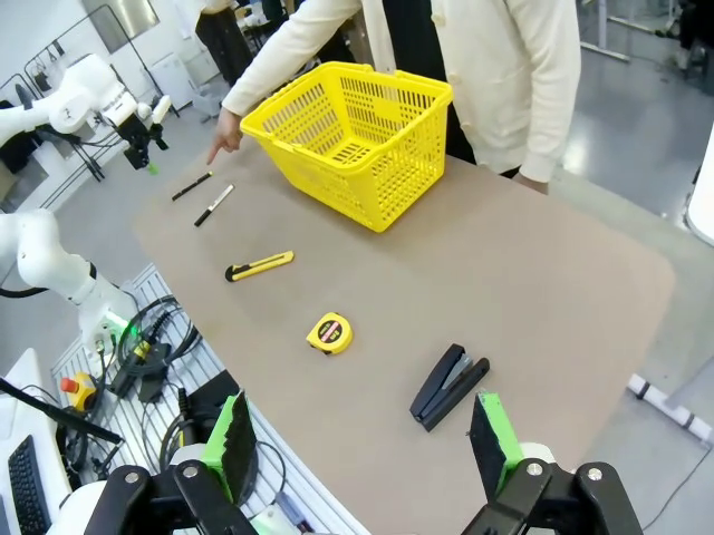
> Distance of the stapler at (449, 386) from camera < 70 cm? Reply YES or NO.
YES
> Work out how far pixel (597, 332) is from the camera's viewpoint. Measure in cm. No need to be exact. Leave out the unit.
50
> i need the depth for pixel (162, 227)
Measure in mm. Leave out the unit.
950
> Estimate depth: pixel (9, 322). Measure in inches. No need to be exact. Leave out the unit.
104
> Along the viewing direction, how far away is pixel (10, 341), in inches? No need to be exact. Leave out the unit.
97
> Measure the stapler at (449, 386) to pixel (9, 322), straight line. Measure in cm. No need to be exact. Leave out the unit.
390
